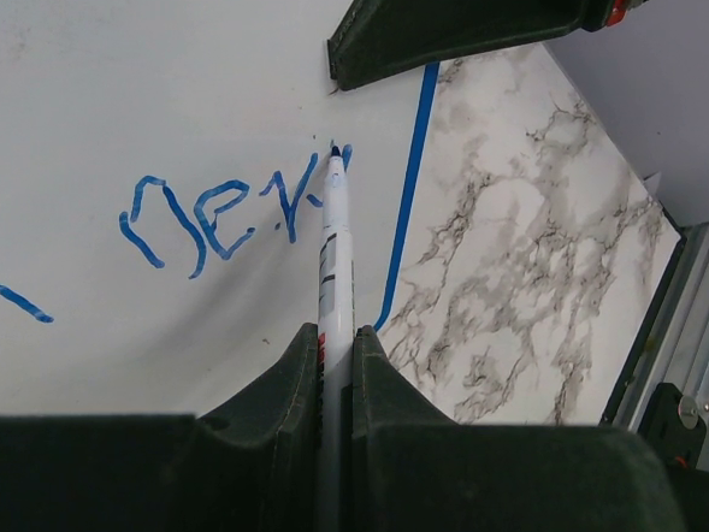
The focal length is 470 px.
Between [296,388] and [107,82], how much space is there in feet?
0.26

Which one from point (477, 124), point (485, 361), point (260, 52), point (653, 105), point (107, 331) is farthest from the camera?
point (653, 105)

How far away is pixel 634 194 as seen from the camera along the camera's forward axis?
45.4cm

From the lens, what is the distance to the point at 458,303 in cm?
33.1

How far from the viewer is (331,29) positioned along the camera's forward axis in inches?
5.13

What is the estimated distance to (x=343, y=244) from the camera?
0.14 meters

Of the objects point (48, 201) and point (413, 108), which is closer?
point (48, 201)

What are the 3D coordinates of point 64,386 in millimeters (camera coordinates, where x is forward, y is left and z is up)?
(152, 94, -39)

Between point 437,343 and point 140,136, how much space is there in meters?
0.24

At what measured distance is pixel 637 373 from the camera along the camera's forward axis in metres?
0.41

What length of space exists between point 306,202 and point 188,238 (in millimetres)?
42

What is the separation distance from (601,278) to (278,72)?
0.37 meters

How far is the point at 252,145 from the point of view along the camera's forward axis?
13.7 cm

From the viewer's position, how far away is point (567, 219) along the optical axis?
1.314ft

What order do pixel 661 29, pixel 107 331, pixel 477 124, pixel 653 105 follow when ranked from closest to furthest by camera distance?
pixel 107 331
pixel 477 124
pixel 661 29
pixel 653 105

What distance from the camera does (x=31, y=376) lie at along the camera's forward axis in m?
0.14

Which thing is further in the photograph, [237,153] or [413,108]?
[413,108]

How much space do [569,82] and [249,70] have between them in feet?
1.33

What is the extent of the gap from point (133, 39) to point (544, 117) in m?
0.38

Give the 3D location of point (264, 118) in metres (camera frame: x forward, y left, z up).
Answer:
(0.135, 0.026, 0.042)

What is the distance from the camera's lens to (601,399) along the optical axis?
15.09 inches

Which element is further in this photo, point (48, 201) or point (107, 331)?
point (107, 331)

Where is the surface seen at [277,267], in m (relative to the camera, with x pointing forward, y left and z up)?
(0.176, 0.029, -0.001)
